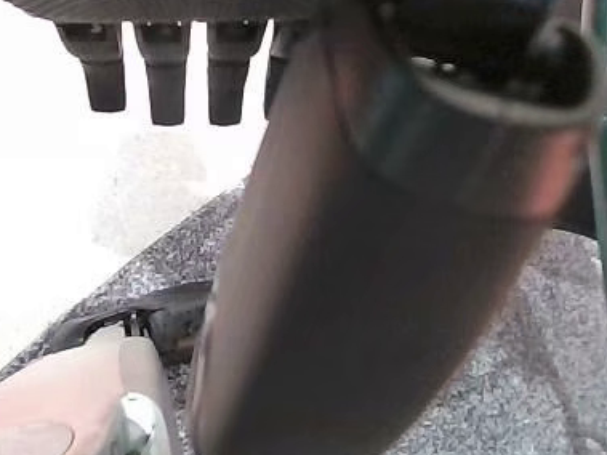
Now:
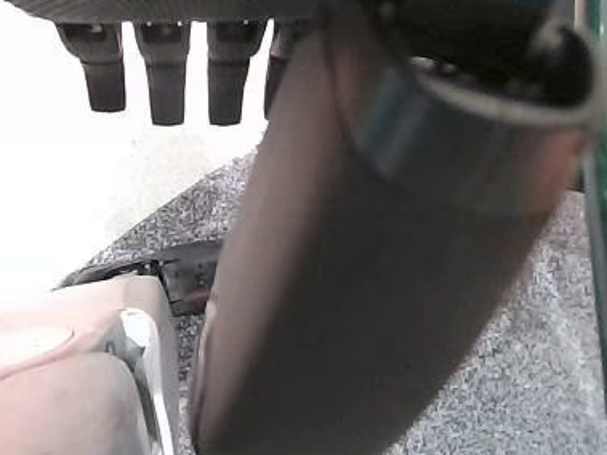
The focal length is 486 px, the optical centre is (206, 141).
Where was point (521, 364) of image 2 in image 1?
[519, 398]
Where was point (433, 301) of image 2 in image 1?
on the gripper
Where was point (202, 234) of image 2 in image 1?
[190, 276]
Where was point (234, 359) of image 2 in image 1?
on the gripper
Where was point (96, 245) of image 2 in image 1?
[79, 292]
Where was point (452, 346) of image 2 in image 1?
on the gripper
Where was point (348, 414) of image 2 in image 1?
on the gripper
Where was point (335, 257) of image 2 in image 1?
on the gripper
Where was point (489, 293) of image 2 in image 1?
on the gripper
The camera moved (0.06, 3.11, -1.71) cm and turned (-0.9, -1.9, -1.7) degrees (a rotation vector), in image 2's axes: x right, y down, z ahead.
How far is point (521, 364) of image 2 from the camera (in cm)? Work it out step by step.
Same point in image 1: (519, 398)
Lens distortion: small
With the camera's turn undone = (519, 398) rotated by (0.9, 1.9, 1.7) degrees = (532, 403)
Shift in y = 403 - 364 = 39 px
Pixels from centre = 403 - 141 = 262 px
Depth = (focal length * move down - pixels from centre * move ahead) / shift = (486 * 3.11 - 262 * (-1.71)) / 39 = (1511.46 - (-448.02)) / 39 = 1959.48 / 39 = 50.2 cm
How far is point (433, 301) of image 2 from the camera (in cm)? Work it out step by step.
Same point in image 1: it moves with the camera, so can't triangulate
Depth by eye: about 6.2 cm
